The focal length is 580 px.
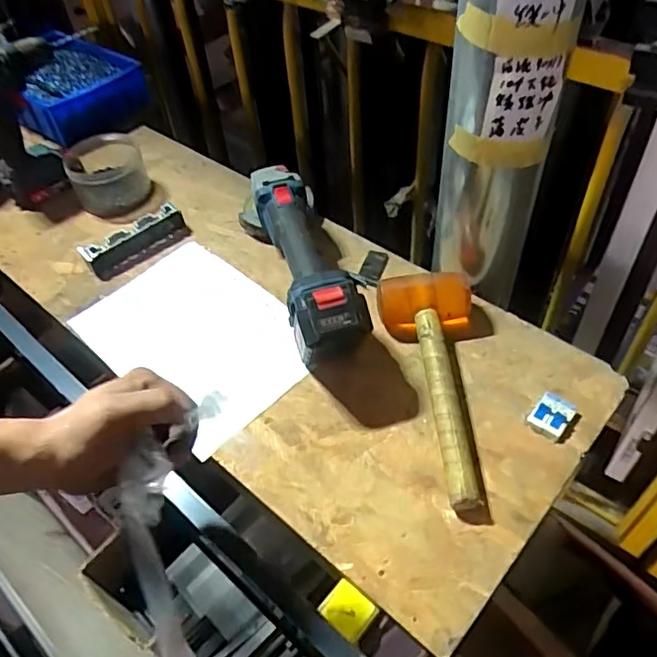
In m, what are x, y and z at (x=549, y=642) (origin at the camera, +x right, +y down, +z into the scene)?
(0.453, 0.643, 1.189)

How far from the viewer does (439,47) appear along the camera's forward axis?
33.60 inches

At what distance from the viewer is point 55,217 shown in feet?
3.169

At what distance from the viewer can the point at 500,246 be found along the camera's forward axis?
76.6 cm

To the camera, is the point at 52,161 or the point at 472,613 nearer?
the point at 472,613

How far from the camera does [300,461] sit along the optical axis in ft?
2.033

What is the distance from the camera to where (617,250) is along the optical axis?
2.918 feet

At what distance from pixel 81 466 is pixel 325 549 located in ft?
0.809

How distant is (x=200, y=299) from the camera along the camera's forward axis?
81.0 centimetres

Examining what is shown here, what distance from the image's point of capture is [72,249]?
86.3 centimetres

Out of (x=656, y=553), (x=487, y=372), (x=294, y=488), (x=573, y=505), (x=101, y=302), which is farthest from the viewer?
(x=573, y=505)

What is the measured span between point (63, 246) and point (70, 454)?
0.566 meters

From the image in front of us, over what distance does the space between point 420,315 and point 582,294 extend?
0.424 meters

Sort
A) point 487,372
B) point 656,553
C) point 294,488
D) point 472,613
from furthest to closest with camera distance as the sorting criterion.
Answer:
point 656,553 > point 487,372 > point 294,488 > point 472,613

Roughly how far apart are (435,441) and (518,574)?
93.0 cm

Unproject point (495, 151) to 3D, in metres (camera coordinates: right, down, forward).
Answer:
(0.175, -0.185, 0.610)

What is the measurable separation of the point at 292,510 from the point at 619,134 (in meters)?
0.597

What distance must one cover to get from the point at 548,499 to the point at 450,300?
9.74 inches

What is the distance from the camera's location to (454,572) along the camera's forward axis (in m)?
0.533

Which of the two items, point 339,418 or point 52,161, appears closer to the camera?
point 339,418

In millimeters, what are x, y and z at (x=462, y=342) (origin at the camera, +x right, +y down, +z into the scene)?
(163, 17, 707)

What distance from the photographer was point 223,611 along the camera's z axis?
921 mm
